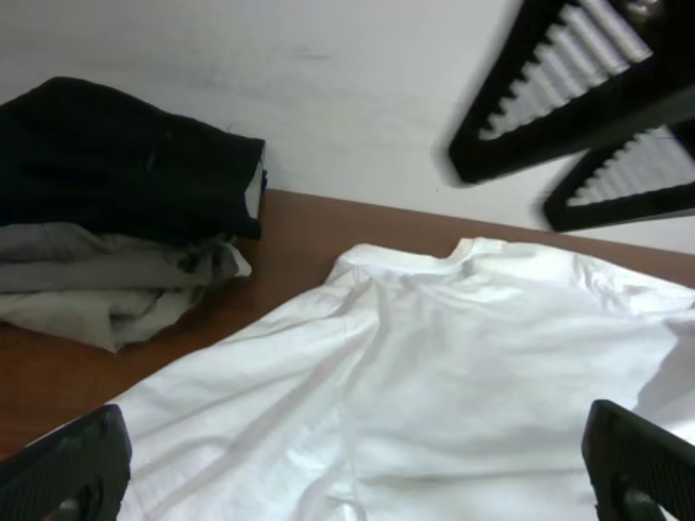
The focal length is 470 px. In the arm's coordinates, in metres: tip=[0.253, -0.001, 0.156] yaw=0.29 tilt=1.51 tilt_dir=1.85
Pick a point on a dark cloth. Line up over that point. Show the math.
Dark cloth: pixel (77, 157)
Where the gripper would land: below the image
Error right in the image ≈ -0.229 m
Error up in the image ≈ 0.318 m
Image right, in the arm's axes = (cos(yaw), sin(yaw)) = (cos(0.29), sin(0.29)) = (0.958, 0.286)
Image up, in the arm's axes = (-sin(yaw), cos(yaw)) = (-0.286, 0.958)
Move = error right × image right + error up × image up = -0.229 × (0.958, 0.286) + 0.318 × (-0.286, 0.958) = (-0.310, 0.239) m
Target = tip + move = (0.253, -0.001) + (-0.310, 0.239) = (-0.057, 0.238) m
Distance to move = √((-0.310)² + 0.239²) = 0.391 m
Lined up before the move (within 0.02 m)? 0.391 ≥ 0.02, so no
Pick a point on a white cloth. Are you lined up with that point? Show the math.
White cloth: pixel (390, 405)
Where the gripper would land: below the image
Error right in the image ≈ 0.050 m
Error up in the image ≈ 0.169 m
Image right, in the arm's axes = (cos(yaw), sin(yaw)) = (cos(0.29), sin(0.29)) = (0.958, 0.286)
Image up, in the arm's axes = (-sin(yaw), cos(yaw)) = (-0.286, 0.958)
Move = error right × image right + error up × image up = 0.050 × (0.958, 0.286) + 0.169 × (-0.286, 0.958) = (0.000, 0.176) m
Target = tip + move = (0.253, -0.001) + (0.000, 0.176) = (0.253, 0.175) m
Distance to move = √(0.000² + 0.176²) = 0.176 m
Lined up (within 0.02 m)? 0.176 ≥ 0.02, so no
